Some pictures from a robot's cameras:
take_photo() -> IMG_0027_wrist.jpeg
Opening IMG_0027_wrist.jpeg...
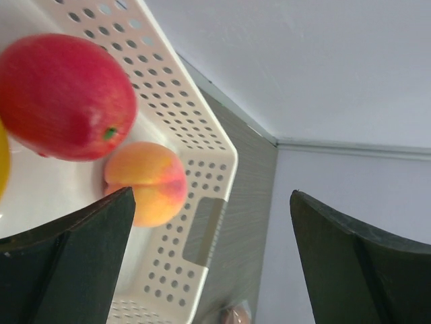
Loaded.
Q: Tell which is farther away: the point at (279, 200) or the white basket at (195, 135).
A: The point at (279, 200)
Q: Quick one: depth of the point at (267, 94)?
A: 47.8 centimetres
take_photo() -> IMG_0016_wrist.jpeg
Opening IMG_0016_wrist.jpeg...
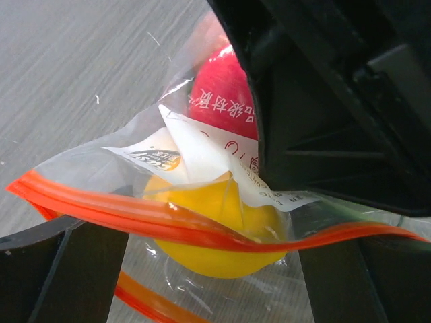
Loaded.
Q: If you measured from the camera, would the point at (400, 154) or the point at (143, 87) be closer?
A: The point at (400, 154)
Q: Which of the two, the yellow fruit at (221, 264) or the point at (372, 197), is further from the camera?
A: The yellow fruit at (221, 264)
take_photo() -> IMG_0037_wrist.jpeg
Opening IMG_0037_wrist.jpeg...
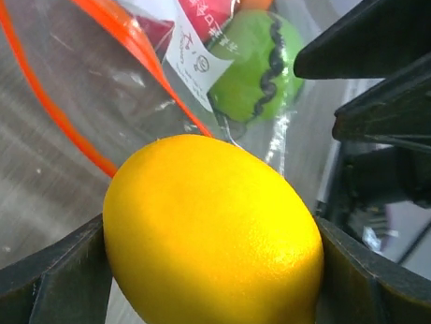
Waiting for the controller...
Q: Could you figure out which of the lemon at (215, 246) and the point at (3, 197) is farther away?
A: The point at (3, 197)
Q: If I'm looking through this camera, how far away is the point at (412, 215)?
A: 53.5 centimetres
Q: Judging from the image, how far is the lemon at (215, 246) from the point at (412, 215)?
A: 52.8 centimetres
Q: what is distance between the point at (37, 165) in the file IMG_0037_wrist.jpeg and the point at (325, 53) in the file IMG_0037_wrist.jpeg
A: 16.3 centimetres
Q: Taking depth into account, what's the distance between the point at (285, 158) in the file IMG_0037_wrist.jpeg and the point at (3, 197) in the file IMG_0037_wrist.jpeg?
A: 25.0 centimetres
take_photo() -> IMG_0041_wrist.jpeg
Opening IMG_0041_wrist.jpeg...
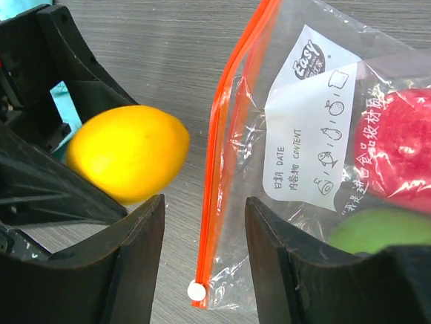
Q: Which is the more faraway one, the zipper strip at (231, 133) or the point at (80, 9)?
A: The point at (80, 9)
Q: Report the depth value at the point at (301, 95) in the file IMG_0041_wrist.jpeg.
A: 18.0 centimetres
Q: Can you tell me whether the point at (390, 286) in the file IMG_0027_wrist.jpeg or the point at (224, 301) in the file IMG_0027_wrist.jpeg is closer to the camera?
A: The point at (390, 286) in the file IMG_0027_wrist.jpeg
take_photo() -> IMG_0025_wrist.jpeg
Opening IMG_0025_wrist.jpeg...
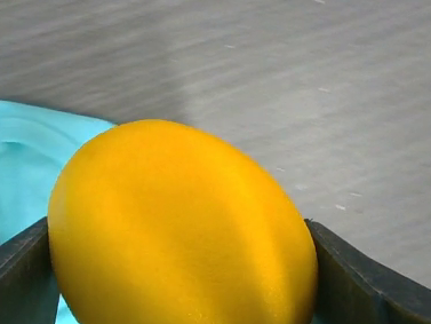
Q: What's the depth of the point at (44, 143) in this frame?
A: 24.4 centimetres
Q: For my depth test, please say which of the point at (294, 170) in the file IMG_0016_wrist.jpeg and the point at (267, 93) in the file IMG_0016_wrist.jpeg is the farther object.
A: The point at (294, 170) in the file IMG_0016_wrist.jpeg
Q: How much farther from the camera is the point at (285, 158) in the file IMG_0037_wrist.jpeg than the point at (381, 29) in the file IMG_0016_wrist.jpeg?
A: 31.7 centimetres
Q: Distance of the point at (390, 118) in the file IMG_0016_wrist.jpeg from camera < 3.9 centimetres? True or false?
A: False
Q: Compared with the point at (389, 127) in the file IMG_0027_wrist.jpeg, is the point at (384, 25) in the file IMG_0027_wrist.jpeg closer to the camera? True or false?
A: True
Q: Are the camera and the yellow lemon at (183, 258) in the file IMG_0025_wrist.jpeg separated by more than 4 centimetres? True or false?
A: True
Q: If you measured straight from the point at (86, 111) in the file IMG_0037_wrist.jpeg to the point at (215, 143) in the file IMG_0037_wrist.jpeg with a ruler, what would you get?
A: 14.1 centimetres
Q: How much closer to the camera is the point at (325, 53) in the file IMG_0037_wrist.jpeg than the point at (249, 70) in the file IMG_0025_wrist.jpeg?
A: 9.8 centimetres
